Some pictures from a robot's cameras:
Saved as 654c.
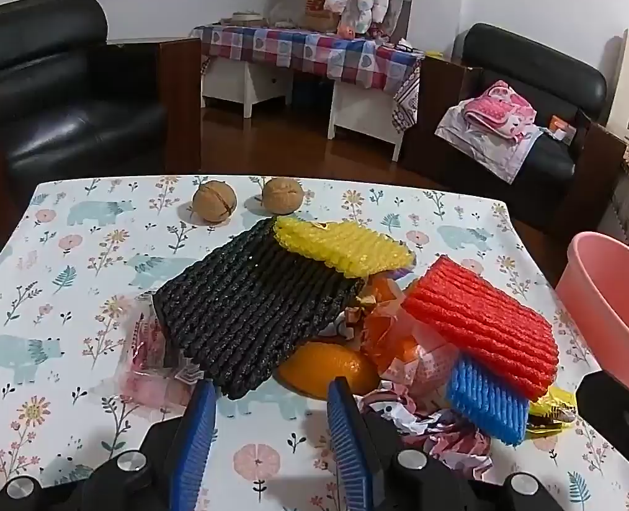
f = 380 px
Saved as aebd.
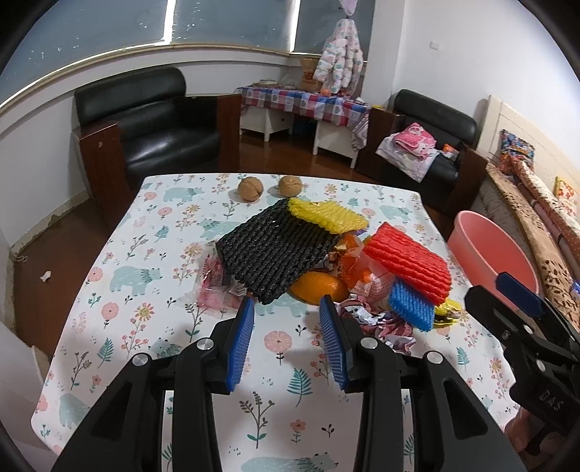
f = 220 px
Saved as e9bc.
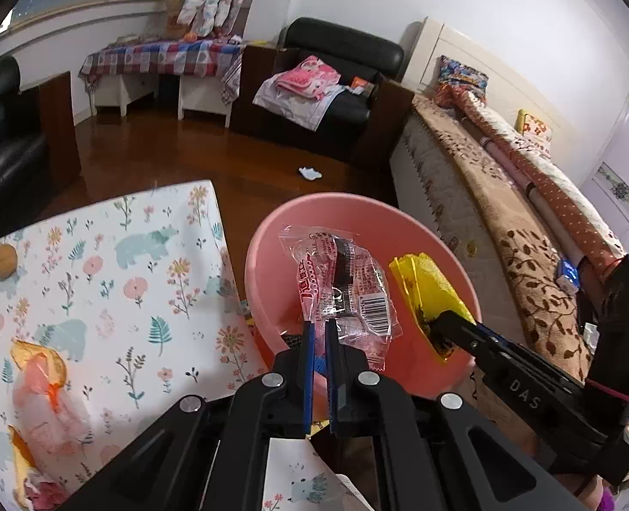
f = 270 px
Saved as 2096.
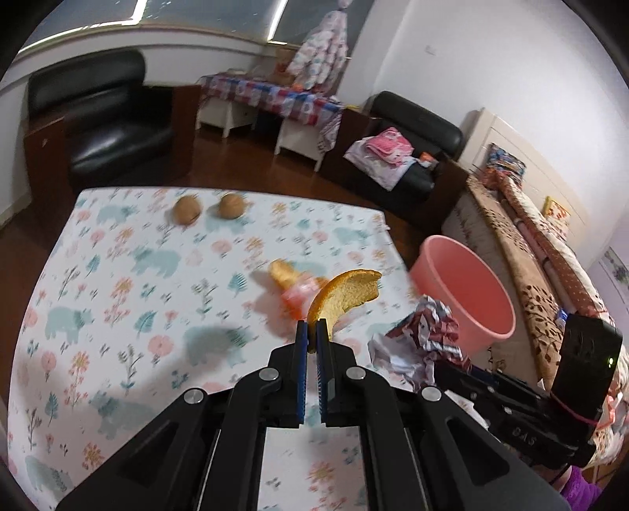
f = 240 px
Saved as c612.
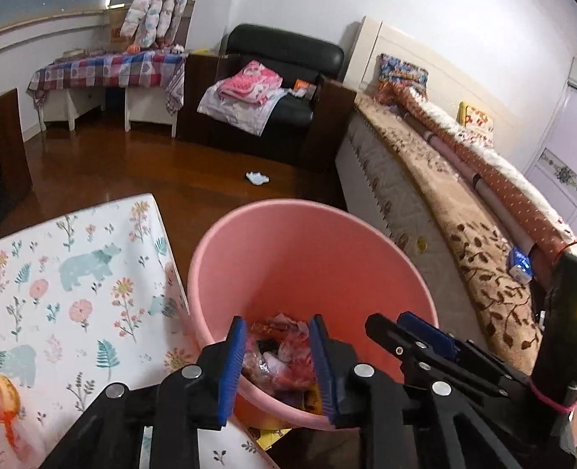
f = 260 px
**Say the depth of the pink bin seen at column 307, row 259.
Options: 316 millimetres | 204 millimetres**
316 millimetres

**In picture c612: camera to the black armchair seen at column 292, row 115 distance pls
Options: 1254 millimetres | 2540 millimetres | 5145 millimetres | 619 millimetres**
1254 millimetres

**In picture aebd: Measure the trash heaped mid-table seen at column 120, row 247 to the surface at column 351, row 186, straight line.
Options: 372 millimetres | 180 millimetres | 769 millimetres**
372 millimetres

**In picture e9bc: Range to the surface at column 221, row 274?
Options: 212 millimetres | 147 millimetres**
212 millimetres

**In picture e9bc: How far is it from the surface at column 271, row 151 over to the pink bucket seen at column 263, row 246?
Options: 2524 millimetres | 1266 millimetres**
1266 millimetres

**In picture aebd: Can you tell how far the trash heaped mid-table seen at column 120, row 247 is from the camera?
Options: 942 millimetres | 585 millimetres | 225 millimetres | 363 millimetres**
225 millimetres

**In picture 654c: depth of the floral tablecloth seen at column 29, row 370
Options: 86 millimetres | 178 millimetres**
178 millimetres

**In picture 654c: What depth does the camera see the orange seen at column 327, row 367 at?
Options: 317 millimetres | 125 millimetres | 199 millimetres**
199 millimetres

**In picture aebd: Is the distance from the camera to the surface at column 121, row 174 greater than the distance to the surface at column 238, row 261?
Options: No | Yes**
Yes

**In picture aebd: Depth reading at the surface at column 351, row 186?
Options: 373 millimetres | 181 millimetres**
373 millimetres

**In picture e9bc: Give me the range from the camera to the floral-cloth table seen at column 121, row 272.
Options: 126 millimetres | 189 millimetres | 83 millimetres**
189 millimetres

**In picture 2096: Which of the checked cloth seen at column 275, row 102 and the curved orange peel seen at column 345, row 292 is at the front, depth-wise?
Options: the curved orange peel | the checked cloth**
the curved orange peel

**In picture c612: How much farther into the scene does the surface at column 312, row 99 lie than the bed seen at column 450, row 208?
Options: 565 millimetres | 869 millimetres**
869 millimetres

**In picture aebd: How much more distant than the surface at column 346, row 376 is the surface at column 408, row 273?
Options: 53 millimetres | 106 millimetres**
106 millimetres

